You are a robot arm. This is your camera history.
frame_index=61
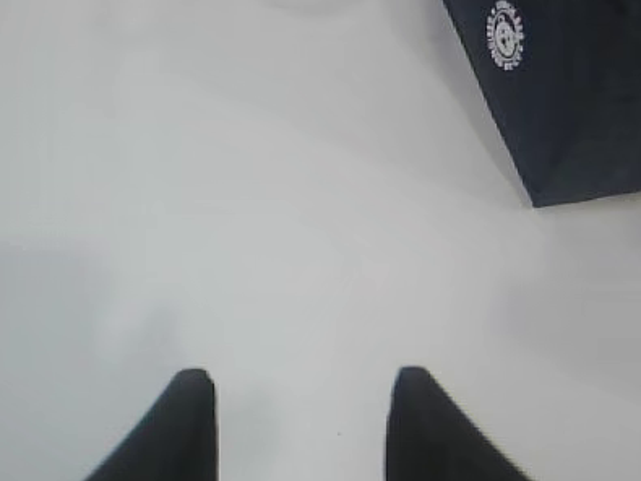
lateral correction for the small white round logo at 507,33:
right
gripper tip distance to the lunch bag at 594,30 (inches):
9.9
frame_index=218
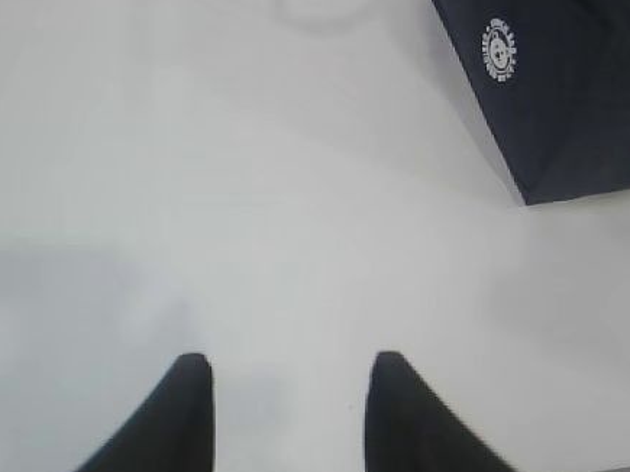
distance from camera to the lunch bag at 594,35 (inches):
11.9
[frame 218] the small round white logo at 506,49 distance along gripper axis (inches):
10.6
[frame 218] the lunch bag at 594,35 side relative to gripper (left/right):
right
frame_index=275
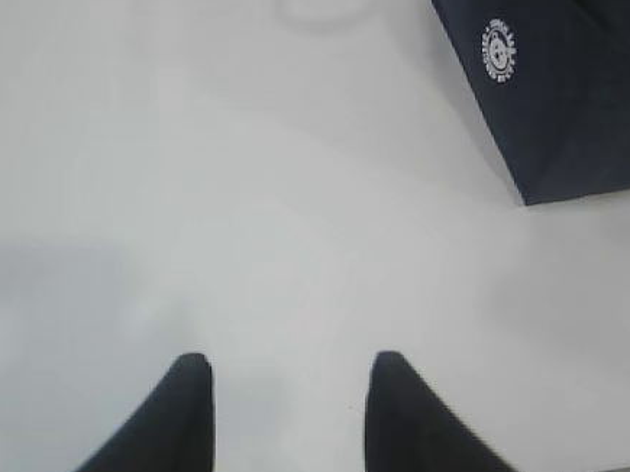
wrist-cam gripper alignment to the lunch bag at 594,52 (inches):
5.2 right, 1.2 up
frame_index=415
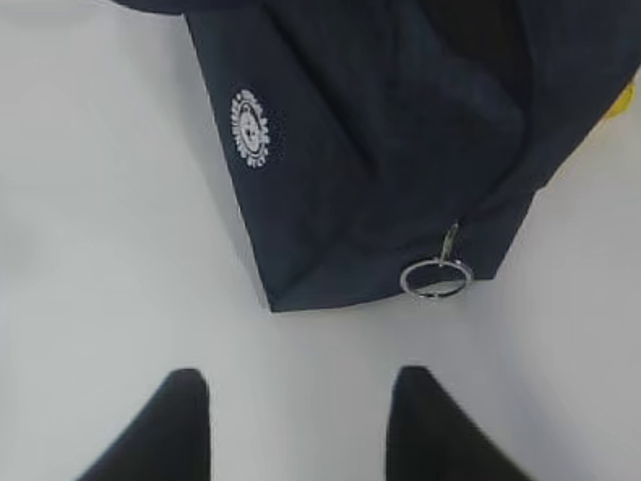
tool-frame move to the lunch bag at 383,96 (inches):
1.0 right, 0.9 up, 5.3 forward
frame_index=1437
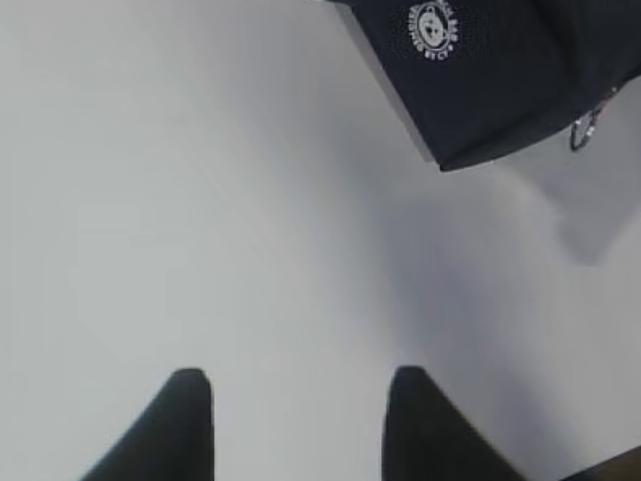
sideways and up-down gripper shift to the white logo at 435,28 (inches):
2.9 right, 0.6 up
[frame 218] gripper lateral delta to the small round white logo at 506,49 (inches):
4.4 right
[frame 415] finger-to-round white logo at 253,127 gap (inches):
8.3
